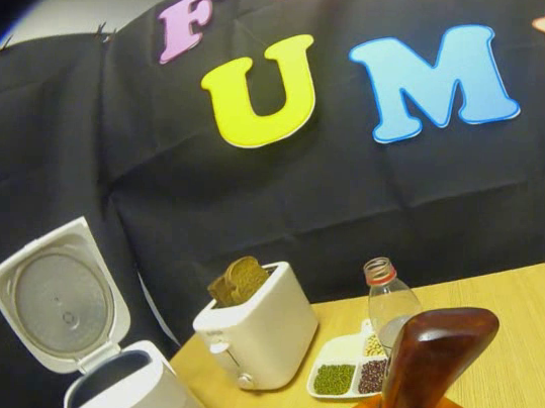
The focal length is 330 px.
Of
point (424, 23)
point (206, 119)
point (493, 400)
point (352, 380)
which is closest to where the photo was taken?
point (493, 400)

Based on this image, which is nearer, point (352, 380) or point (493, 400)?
point (493, 400)

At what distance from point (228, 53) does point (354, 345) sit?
90.0cm

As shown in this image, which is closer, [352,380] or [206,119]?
[352,380]

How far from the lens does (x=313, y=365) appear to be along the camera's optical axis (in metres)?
0.480

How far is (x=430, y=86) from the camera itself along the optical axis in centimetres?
63.1

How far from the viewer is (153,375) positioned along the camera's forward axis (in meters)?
0.317

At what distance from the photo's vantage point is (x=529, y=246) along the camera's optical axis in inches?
22.00

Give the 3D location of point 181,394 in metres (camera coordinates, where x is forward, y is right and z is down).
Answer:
(0.319, -0.134, 0.236)

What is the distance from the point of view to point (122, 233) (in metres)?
1.116

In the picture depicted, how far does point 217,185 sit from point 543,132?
83.8cm

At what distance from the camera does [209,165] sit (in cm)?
92.6

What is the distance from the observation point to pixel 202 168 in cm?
93.7

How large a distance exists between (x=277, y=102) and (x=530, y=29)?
653 millimetres

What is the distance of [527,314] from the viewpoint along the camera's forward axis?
0.368 m

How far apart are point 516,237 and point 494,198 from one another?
4.69 inches

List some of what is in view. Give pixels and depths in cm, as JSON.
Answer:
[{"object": "wooden spoon", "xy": [434, 359], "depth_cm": 7.0}]

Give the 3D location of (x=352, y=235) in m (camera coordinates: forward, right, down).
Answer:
(0.782, 0.197, 0.089)
